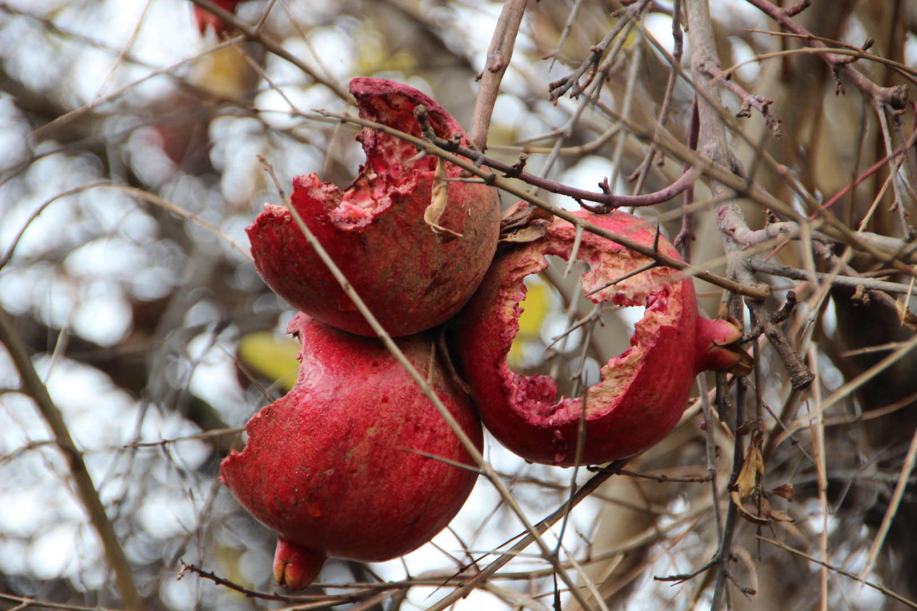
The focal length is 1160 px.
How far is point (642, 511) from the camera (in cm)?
54.6
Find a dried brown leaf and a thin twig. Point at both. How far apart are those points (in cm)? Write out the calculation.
Dried brown leaf: pixel (439, 204), depth ≈ 33.4 cm
Thin twig: pixel (564, 214), depth ≈ 33.3 cm
Difference across the image ≈ 3.6 cm
Depth difference = 33.4 − 33.3 = 0.1 cm
Straight-line distance = √(difference across the image² + depth difference²) = √(3.6² + 0.1²) = 3.6 cm
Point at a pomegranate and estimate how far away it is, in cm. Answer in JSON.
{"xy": [624, 380], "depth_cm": 36.2}
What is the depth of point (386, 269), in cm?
34.6
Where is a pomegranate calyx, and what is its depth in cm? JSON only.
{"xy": [721, 346], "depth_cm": 37.1}
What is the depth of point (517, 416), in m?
0.368
